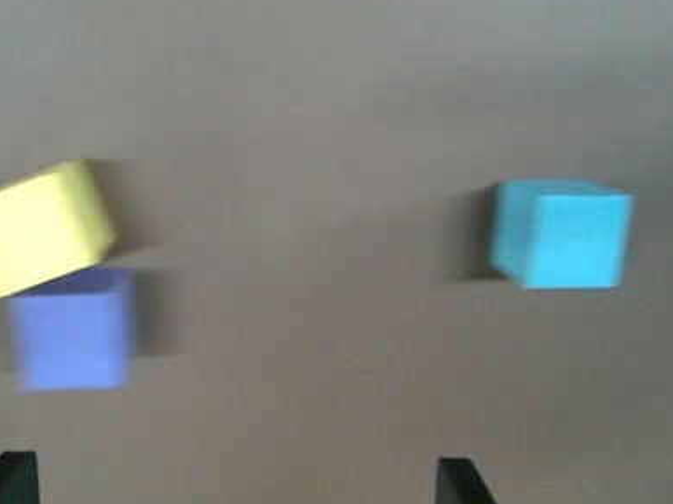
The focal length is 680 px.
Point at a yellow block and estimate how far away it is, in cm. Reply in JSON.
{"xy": [37, 229], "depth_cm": 39.5}
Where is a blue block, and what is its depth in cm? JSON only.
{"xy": [560, 236], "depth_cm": 41.6}
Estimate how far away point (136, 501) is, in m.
0.510
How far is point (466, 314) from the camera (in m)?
0.491
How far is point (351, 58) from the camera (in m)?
0.441
